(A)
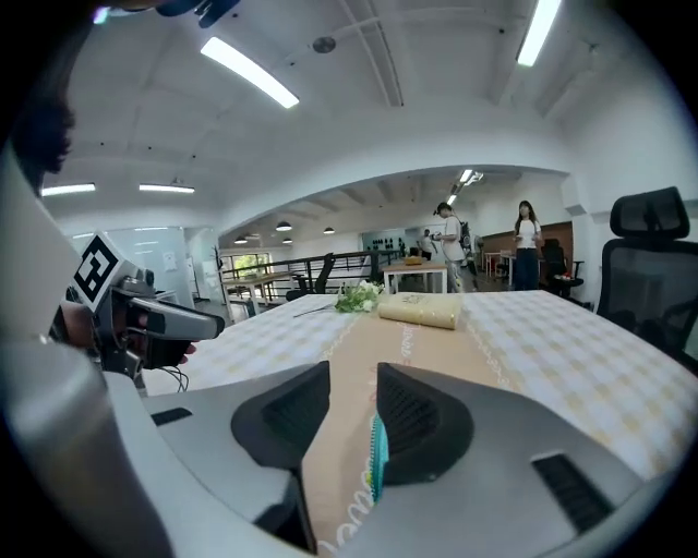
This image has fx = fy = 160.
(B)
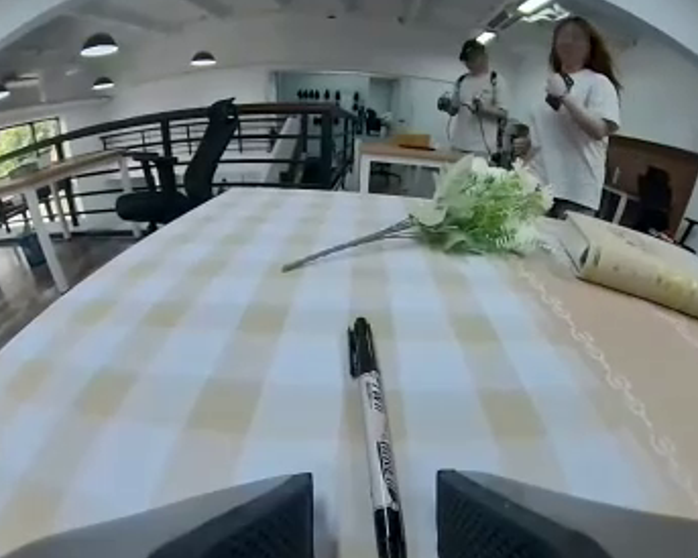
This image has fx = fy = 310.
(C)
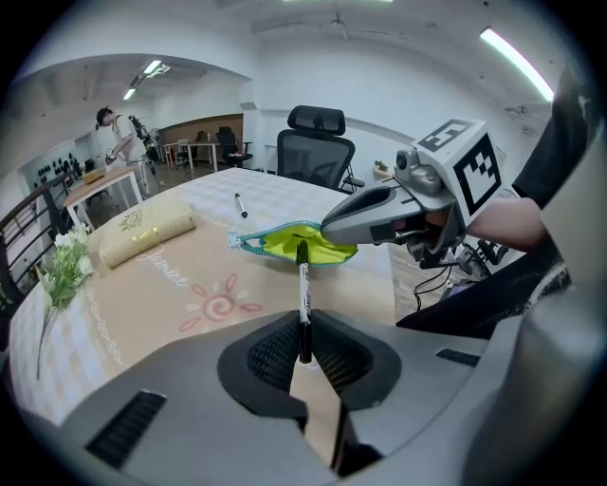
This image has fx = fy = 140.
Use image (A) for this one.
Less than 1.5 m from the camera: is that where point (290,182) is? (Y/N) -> N
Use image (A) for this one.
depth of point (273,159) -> Roughly 3.0 m from the viewpoint.
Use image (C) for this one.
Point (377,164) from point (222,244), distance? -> That's roughly 3.0 m.
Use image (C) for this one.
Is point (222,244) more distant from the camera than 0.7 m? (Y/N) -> N
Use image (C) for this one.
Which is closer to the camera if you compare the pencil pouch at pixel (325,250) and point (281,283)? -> It looks like the pencil pouch at pixel (325,250) is nearer.
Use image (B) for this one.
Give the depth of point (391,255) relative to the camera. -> 0.3 m or so.
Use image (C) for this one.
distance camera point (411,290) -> About 1.3 m from the camera.
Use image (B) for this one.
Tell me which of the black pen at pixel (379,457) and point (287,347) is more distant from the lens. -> Point (287,347) is the more distant one.
